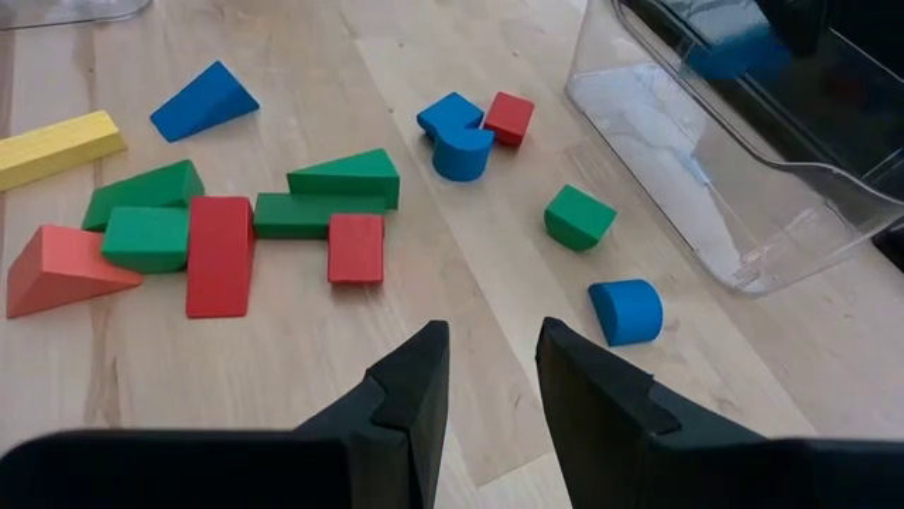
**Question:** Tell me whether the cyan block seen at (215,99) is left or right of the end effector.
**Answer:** Left.

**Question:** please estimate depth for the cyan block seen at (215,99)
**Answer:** 302 mm.

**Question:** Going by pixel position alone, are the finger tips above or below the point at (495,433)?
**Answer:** Above.

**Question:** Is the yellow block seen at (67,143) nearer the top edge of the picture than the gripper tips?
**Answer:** Yes.

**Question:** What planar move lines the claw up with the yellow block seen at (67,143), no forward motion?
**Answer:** Left 240 mm, then up 24 mm.

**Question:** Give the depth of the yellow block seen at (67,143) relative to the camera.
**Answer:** 267 mm.

